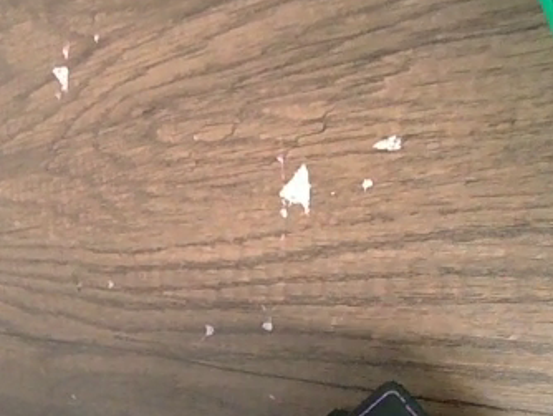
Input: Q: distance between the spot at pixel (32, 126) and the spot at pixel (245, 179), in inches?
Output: 6.2 in
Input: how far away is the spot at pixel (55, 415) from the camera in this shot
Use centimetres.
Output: 35.6 cm
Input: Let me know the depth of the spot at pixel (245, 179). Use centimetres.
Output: 27.8 cm
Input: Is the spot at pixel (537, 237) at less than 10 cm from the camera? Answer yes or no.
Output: no
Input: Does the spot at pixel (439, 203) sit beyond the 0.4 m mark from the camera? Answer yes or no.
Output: no
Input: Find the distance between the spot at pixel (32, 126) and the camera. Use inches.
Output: 14.4 in
